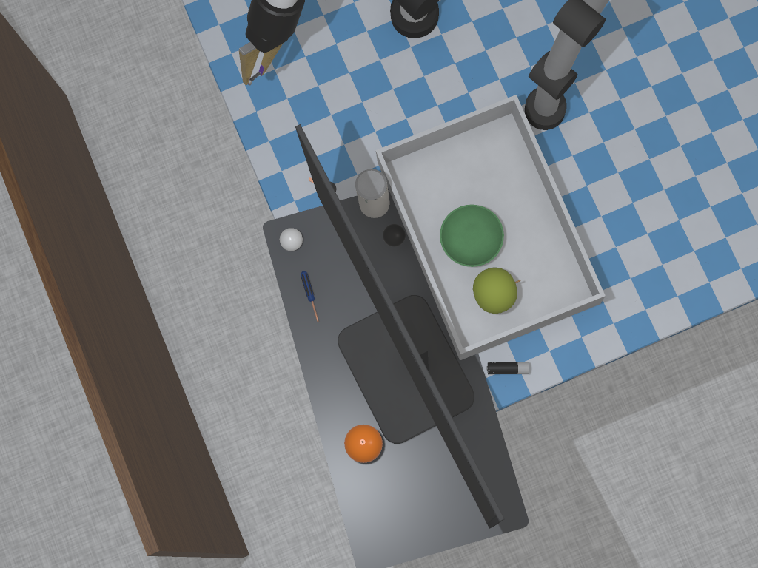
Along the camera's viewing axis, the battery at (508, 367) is 2.38 m out.
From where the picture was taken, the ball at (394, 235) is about 2.41 m away.
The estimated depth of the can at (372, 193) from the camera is 2.33 m.
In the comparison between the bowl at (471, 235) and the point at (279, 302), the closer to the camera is the bowl at (471, 235).
